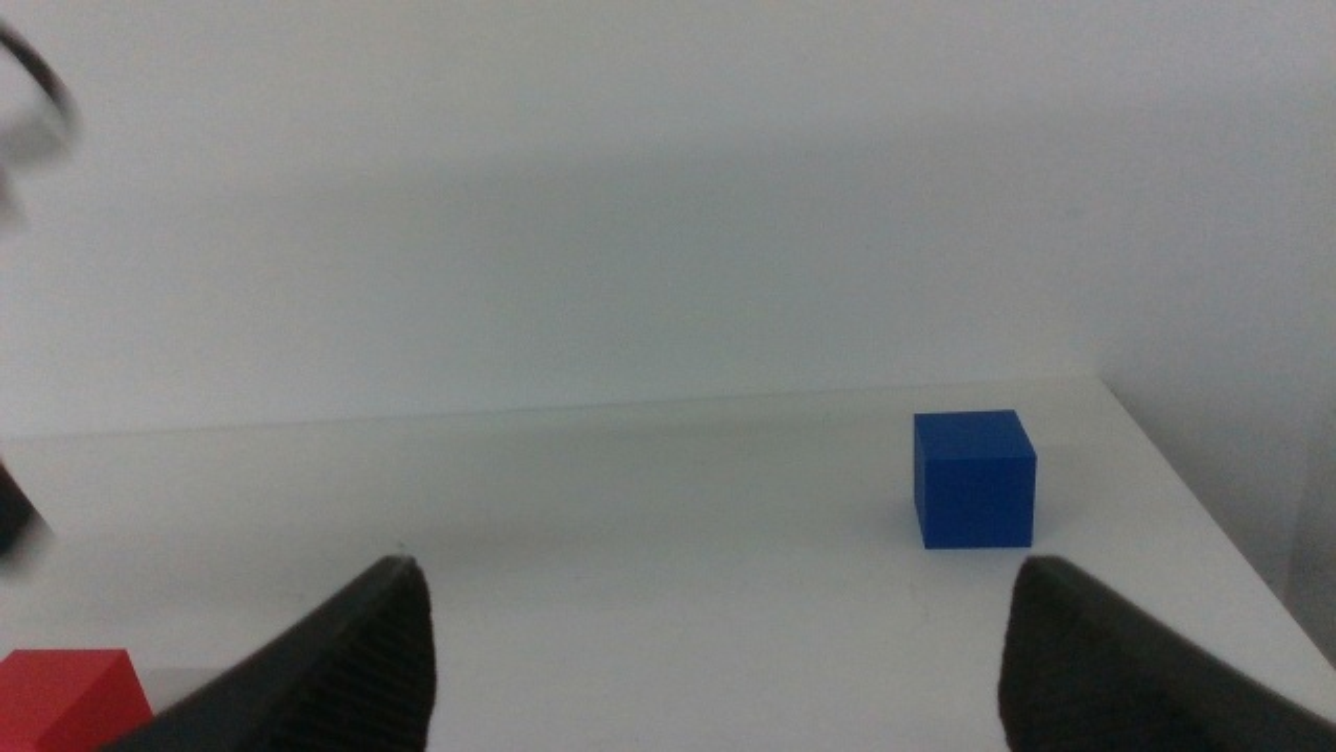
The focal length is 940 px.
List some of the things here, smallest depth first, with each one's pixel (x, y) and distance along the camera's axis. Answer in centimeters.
red cube: [51, 700]; 33.7 cm
blue cube: [975, 473]; 44.4 cm

